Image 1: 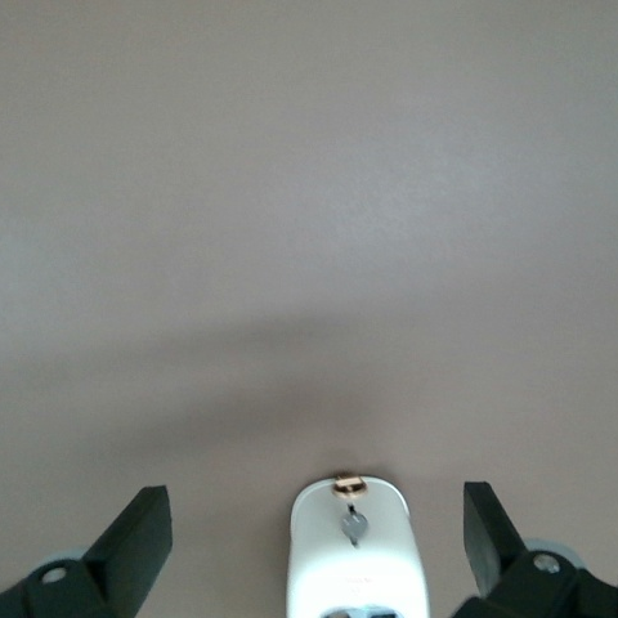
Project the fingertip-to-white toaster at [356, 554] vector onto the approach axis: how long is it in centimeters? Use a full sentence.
Ignoring sideways offset, the white toaster at [356, 554] is ahead of the fingertips along the approach axis by 26.2 cm.
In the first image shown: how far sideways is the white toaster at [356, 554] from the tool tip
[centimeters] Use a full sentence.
The lateral move that lines the hand up with the white toaster at [356, 554] is 1.8 cm to the right.
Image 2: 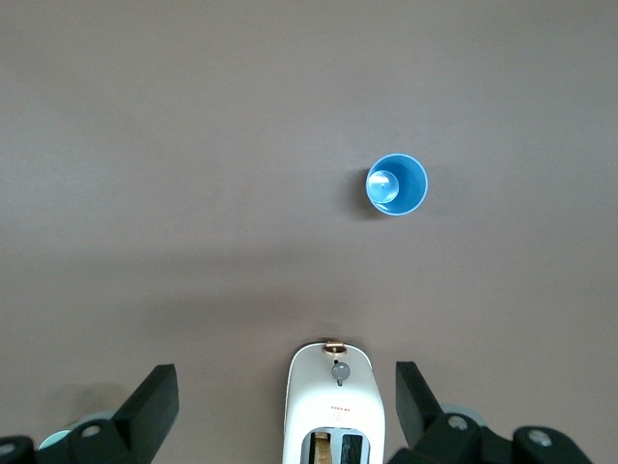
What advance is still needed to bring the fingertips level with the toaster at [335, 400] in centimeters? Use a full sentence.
The approach depth from the fingertips to the toaster at [335, 400] is about 28.9 cm.
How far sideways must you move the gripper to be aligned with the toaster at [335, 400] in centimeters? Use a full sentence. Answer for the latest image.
With respect to the gripper tips, the lateral displacement of the toaster at [335, 400] is 4.4 cm to the right.
